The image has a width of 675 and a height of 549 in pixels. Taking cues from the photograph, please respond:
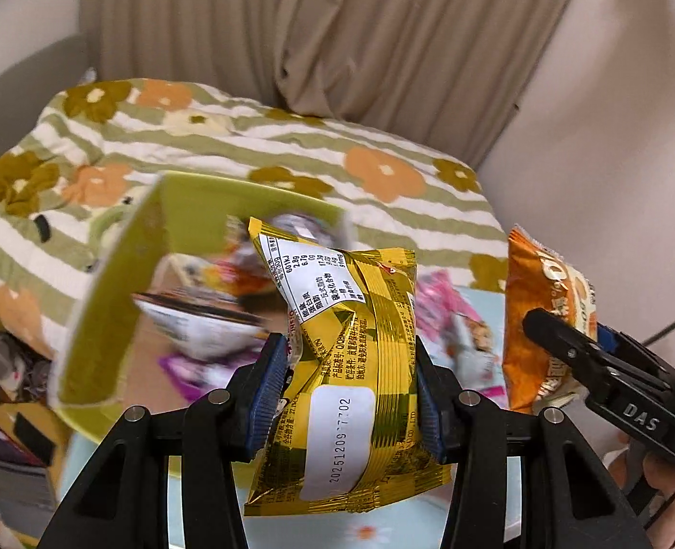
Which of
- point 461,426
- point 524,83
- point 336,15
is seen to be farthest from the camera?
point 524,83

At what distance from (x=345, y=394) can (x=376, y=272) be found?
50mm

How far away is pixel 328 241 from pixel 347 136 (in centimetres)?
87.8

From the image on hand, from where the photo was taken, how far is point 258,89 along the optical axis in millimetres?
1132

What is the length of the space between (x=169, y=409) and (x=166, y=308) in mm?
141

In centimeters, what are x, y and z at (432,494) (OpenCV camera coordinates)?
(11.7, 27.7, 28.1)

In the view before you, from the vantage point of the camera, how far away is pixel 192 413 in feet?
0.22

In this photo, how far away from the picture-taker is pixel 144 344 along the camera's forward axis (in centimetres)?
29.4

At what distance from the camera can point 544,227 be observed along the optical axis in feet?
3.04

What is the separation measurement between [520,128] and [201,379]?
148.2 centimetres

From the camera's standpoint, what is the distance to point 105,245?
55.5 cm

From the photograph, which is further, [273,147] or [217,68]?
[217,68]

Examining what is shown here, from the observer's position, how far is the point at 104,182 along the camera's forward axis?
65.0cm

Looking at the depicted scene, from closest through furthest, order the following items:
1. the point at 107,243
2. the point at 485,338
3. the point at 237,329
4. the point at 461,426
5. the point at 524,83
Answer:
the point at 461,426 < the point at 237,329 < the point at 485,338 < the point at 107,243 < the point at 524,83

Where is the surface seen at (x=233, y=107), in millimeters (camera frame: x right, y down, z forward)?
(-426, -672, 1007)

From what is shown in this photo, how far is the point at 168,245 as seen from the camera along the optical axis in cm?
36.9

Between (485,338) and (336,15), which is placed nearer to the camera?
(485,338)

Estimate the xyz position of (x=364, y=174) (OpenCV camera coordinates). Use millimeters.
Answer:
(88, -330, 935)

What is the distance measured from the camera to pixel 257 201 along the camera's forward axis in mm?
355

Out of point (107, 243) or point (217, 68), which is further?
point (217, 68)

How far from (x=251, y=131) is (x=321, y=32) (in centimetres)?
46.1

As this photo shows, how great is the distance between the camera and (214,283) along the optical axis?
307 mm

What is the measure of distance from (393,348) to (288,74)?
3.950ft
